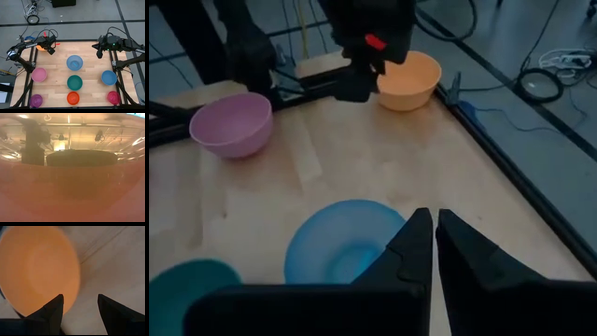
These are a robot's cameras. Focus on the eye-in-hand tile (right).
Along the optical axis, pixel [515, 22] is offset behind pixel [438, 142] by 186.3 cm.
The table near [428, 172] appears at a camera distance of 55.5 cm.
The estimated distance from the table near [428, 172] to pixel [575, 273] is 27.6 cm.
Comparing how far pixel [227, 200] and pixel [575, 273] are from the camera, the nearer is pixel [575, 273].
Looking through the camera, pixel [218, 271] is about 40.8 cm away.
